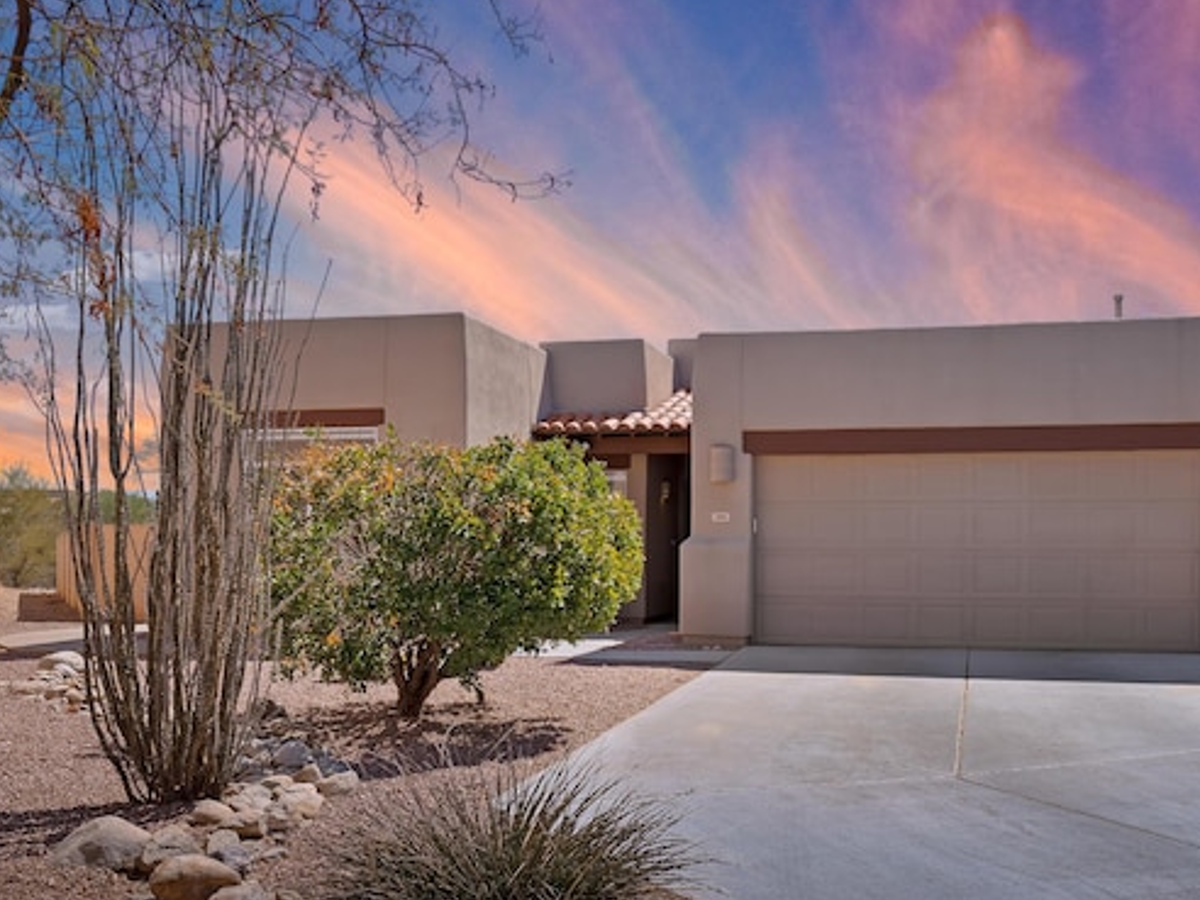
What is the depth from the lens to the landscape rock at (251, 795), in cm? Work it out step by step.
Edges: (225, 796), (273, 798)
Real size across the view ≈ 24.5 cm
Size in the image = sqrt((273 - 225)^2 + (798 - 796)^2) = 48 px
Focal length ≈ 1250 px
Distance = focal length * real size / size in the image = 1250 * 24.5 / 48 = 638.0 cm
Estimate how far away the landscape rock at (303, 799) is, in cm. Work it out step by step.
Edges: (276, 800), (324, 800)
Real size across the view ≈ 24.7 cm
Size in the image = 324 - 276 = 48 px
Distance = focal length * real size / size in the image = 1250 * 24.7 / 48 = 643.2 cm
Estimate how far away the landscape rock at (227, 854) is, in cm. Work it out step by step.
Edges: (206, 839), (252, 865)
Real size across the view ≈ 22.4 cm
Size in the image = sqrt((252 - 206)^2 + (865 - 839)^2) = 53 px
Distance = focal length * real size / size in the image = 1250 * 22.4 / 53 = 528.3 cm
